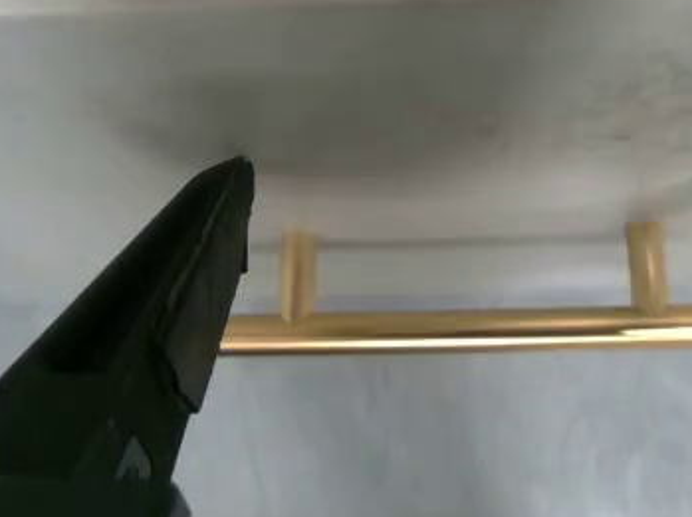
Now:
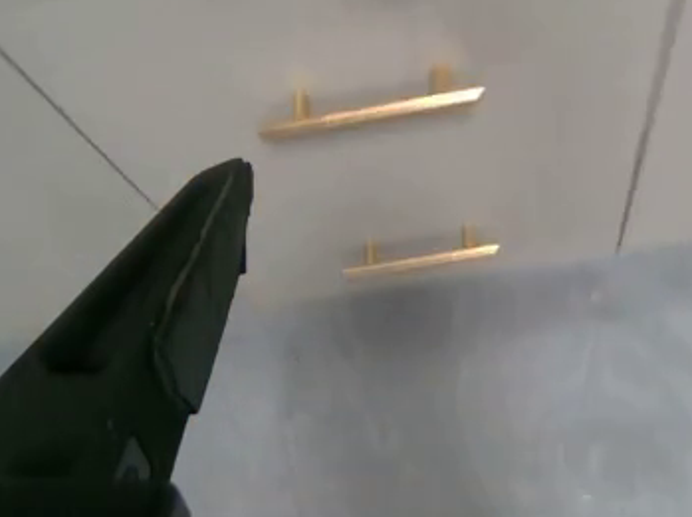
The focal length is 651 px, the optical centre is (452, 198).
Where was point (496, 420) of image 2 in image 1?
[517, 414]
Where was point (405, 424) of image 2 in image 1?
[404, 406]
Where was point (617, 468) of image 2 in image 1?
[658, 485]
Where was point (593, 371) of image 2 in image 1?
[643, 366]
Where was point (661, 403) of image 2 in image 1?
out of view
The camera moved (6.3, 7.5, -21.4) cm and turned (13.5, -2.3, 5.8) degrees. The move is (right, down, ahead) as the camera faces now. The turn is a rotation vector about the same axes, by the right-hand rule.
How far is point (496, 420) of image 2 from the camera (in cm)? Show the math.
In image 1: (517, 414)
Lens distortion: small
Corrected for the turn = (517, 414) rotated by (-13.5, 2.3, -5.8) degrees = (585, 594)
Disparity in y = 594 − 420 = 174 px
Pixels from centre = 594 − 198 = 396 px
Depth = (focal length × move down − pixels from centre × move ahead) ÷ disparity = (651 × 7.5 − 396 × (-21.4)) ÷ 174 = (4882.5 − (-8474.4)) ÷ 174 = 13356.9 ÷ 174 = 76.8 cm
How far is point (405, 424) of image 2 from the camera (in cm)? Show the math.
In image 1: (404, 406)
Lens distortion: small
Corrected for the turn = (404, 406) rotated by (-13.5, 2.3, -5.8) degrees = (458, 595)
Disparity in y = 595 − 424 = 171 px
Pixels from centre = 595 − 198 = 397 px
Depth = (focal length × move down − pixels from centre × move ahead) ÷ disparity = (651 × 7.5 − 397 × (-21.4)) ÷ 171 = (4882.5 − (-8495.8)) ÷ 171 = 13378.3 ÷ 171 = 78.2 cm
